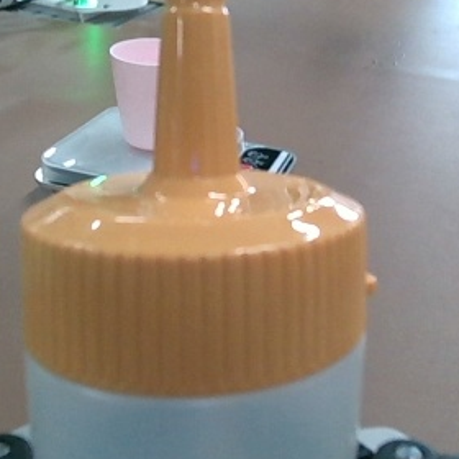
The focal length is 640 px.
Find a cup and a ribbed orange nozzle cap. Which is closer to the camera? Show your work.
Cup: pixel (135, 56), depth ≈ 55.4 cm
Ribbed orange nozzle cap: pixel (200, 277), depth ≈ 7.9 cm
Compare the depths: 7.9 < 55.4
Closer: ribbed orange nozzle cap
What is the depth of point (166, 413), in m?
0.08
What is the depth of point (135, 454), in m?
0.08
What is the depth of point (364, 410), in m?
0.36
